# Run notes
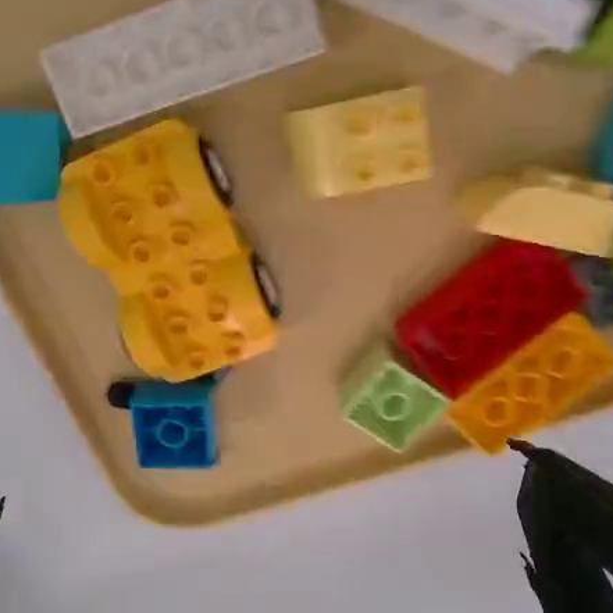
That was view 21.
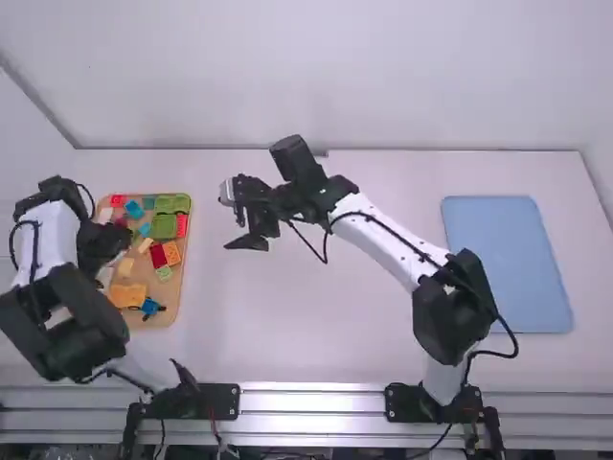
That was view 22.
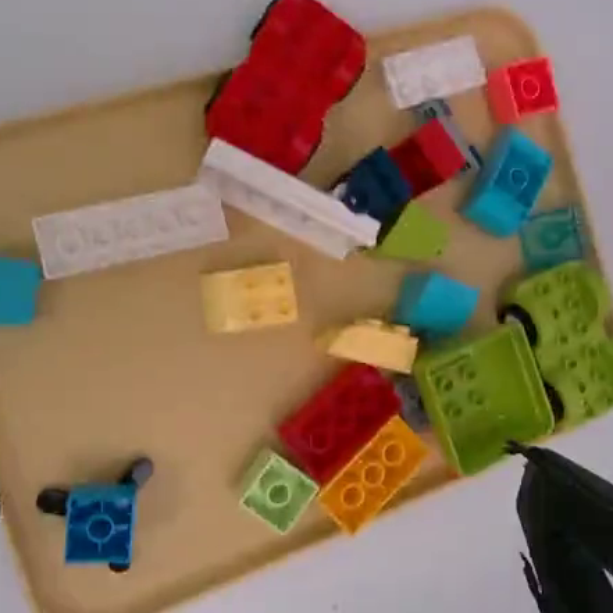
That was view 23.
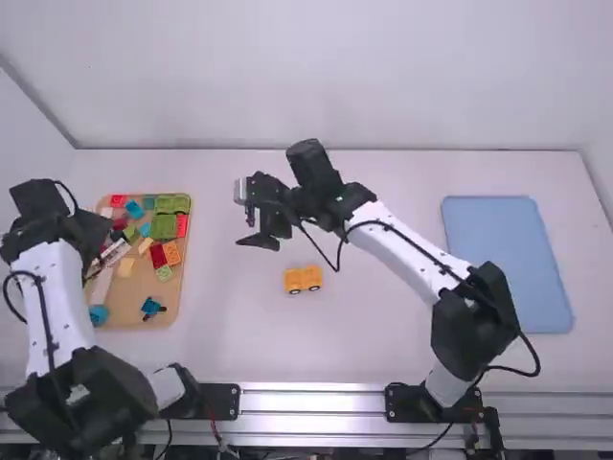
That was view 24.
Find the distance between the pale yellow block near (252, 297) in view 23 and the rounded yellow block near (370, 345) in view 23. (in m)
0.067 meters.
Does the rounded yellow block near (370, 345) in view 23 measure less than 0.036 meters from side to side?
Yep.
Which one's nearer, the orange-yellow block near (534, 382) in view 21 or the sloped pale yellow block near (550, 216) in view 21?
The sloped pale yellow block.
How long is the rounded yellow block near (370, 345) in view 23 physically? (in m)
0.047 meters.
